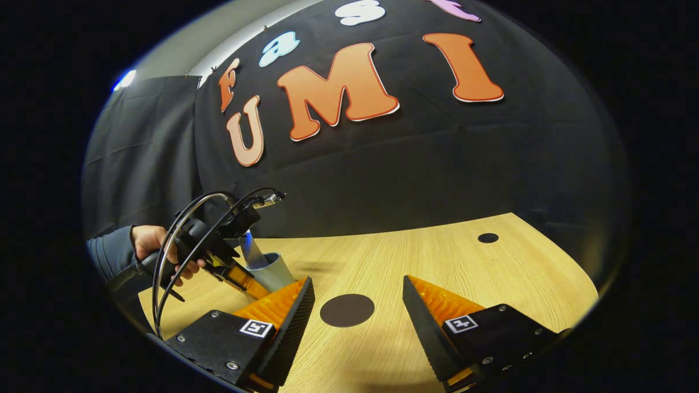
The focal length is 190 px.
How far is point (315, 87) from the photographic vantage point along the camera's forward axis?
0.48m

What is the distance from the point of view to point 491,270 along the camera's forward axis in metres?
0.22

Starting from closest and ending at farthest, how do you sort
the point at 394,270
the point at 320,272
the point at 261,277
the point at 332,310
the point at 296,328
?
the point at 296,328 < the point at 332,310 < the point at 261,277 < the point at 394,270 < the point at 320,272

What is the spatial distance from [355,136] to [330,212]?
28.7 cm

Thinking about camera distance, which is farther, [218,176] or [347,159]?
[218,176]

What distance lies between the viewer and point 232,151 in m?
0.73

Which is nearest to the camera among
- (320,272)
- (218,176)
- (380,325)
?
(380,325)

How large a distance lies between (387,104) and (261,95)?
1.638 feet

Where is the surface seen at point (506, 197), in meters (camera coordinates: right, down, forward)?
(0.428, -0.002, 0.374)

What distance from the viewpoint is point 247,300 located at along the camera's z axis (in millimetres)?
273

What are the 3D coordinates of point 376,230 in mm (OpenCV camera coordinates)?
(83, 121, 567)

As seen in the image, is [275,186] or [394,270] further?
[275,186]

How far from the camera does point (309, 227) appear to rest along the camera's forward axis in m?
0.67

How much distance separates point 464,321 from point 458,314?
17 millimetres

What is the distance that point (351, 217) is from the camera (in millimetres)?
585

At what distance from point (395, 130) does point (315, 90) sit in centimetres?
28.7

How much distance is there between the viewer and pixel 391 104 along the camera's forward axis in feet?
1.38

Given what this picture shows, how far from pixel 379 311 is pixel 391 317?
0.02 metres

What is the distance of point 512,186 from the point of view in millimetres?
357

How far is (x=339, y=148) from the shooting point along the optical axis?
0.52 meters

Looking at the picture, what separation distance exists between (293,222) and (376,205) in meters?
0.34

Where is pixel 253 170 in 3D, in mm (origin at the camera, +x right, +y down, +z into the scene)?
(-399, -122, 696)

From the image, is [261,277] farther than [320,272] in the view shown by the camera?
No
